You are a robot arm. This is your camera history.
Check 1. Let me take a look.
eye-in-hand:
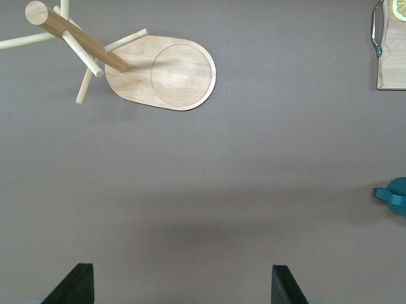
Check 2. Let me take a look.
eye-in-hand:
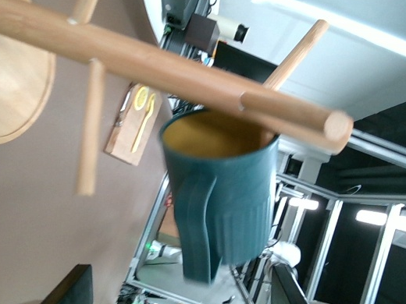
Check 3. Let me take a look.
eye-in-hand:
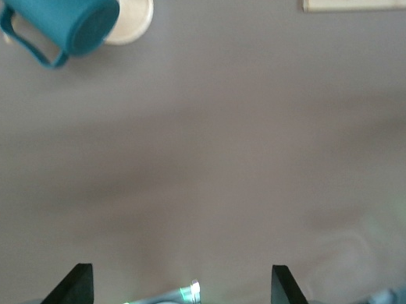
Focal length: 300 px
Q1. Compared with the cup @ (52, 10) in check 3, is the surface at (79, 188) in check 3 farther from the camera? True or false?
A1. true

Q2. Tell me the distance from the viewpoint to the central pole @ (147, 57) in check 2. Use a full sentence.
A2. The z-distance from the camera to the central pole @ (147, 57) in check 2 is 17.5 cm.

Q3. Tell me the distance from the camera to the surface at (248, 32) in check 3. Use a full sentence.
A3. The z-distance from the camera to the surface at (248, 32) in check 3 is 61.1 cm.

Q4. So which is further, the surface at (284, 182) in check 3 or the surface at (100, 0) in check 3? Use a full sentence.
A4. For the surface at (284, 182) in check 3 versus the surface at (100, 0) in check 3, the deeper object is the surface at (284, 182) in check 3.

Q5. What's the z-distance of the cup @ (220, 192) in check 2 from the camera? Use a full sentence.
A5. In camera coordinates, the cup @ (220, 192) in check 2 has a depth of 17.7 cm.

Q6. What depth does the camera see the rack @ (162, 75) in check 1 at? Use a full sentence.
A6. Along the camera's viewing axis, the rack @ (162, 75) in check 1 is 58.9 cm out.

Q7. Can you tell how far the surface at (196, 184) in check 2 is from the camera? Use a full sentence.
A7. The depth of the surface at (196, 184) in check 2 is 17.2 cm.

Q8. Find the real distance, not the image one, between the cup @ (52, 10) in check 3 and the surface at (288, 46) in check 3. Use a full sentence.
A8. A string stretched from the cup @ (52, 10) in check 3 to the surface at (288, 46) in check 3 would measure 49.2 cm.

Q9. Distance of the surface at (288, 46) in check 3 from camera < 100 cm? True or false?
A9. true

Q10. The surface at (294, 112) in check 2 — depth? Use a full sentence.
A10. The picture puts the surface at (294, 112) in check 2 at a depth of 12.7 cm.

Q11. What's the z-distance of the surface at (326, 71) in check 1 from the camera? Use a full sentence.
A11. Seen from the camera, the surface at (326, 71) in check 1 lies at a depth of 58.2 cm.

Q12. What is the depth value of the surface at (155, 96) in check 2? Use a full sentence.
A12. The distance from the camera to the surface at (155, 96) in check 2 comes out to 89.0 cm.

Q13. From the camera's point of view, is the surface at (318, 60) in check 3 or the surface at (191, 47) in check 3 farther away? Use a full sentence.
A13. Of the surface at (191, 47) in check 3 and the surface at (318, 60) in check 3, the more distant from the viewpoint is the surface at (318, 60) in check 3.

